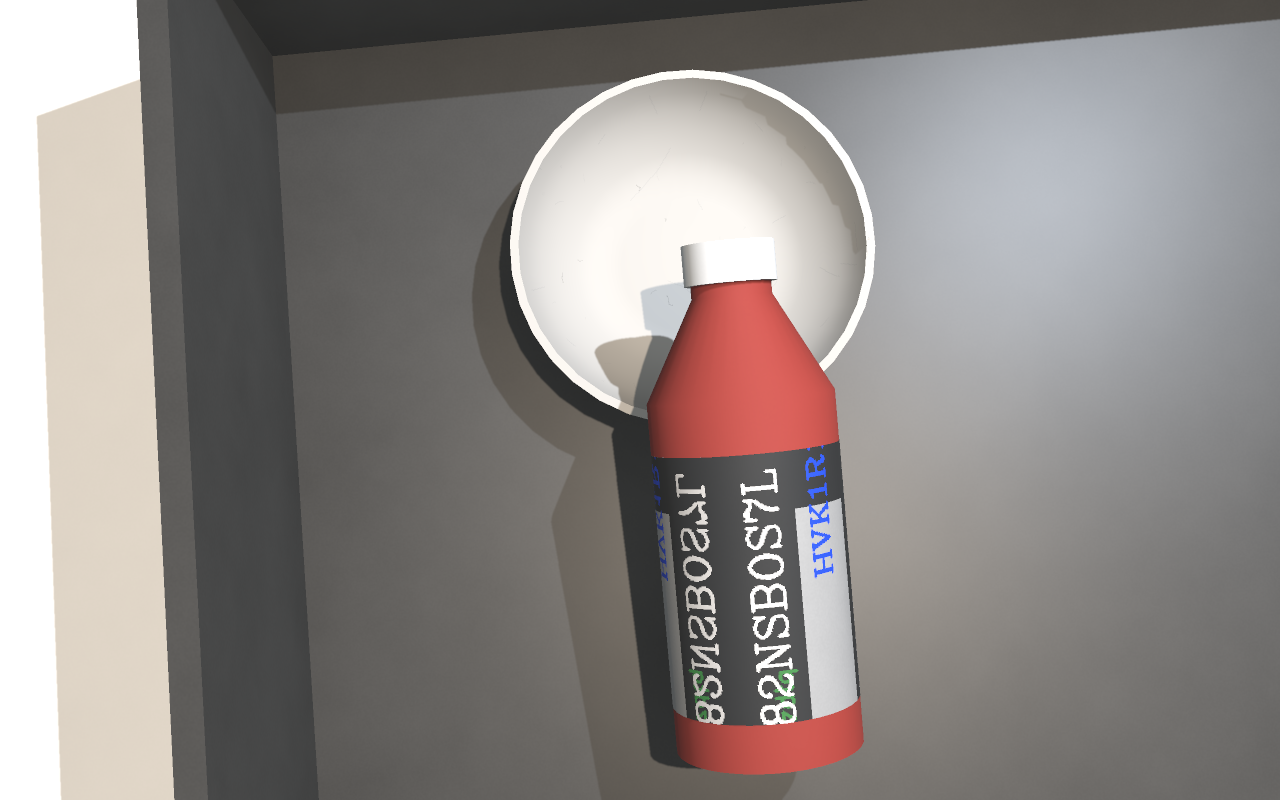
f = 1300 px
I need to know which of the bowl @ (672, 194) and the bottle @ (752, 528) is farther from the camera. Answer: bowl
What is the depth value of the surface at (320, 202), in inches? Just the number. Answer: 19.5
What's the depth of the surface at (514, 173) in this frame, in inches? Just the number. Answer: 19.5
